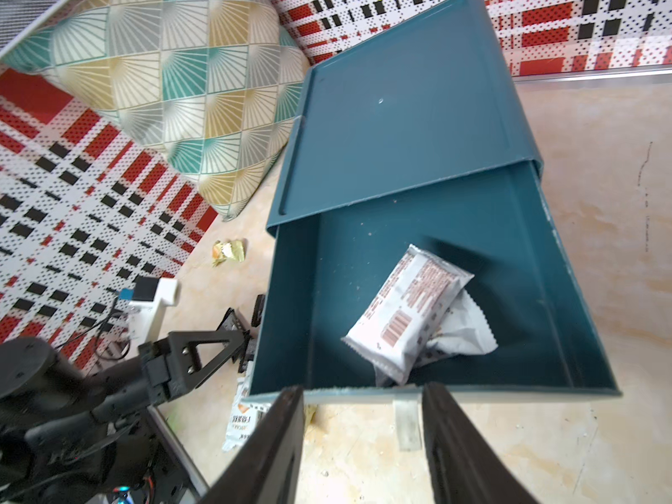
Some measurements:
Input: Check which of the spot at pixel (232, 54) and the spot at pixel (495, 320) is farther from the camera.
Output: the spot at pixel (232, 54)
Input: how far away is the spot at pixel (317, 135) from the camera in this shot
In m, please.
Output: about 0.254 m
Input: depth of the spot at pixel (253, 234)
In m, please.
Output: about 0.616 m
